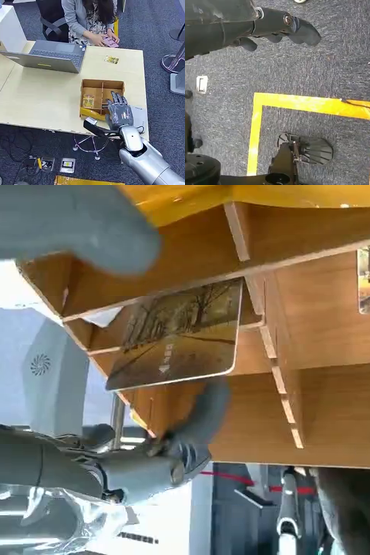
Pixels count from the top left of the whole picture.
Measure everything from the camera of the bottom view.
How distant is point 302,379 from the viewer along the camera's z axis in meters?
0.223

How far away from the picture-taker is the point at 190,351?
4.85 inches

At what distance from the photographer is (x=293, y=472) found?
202.0 cm

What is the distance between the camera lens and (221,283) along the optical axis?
139 mm

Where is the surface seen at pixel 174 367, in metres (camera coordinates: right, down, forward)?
(-0.004, -0.001, 0.122)

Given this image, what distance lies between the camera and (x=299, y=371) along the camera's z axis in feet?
0.741

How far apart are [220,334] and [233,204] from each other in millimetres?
43

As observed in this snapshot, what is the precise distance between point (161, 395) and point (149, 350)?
4.73 inches

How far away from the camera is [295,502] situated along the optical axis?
1853 mm

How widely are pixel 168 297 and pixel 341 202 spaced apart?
7.3cm

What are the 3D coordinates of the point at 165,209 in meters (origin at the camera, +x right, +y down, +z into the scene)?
(-0.007, -0.057, 0.119)

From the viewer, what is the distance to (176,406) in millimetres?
253

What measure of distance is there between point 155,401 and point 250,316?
12.1 centimetres

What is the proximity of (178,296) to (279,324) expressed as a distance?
0.057 m

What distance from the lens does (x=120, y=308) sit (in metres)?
0.171

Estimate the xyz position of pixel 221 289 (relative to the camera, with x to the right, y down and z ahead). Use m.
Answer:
(0.014, -0.032, 0.137)

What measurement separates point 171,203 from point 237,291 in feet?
0.132

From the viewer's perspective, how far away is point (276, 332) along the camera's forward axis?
16.3 cm
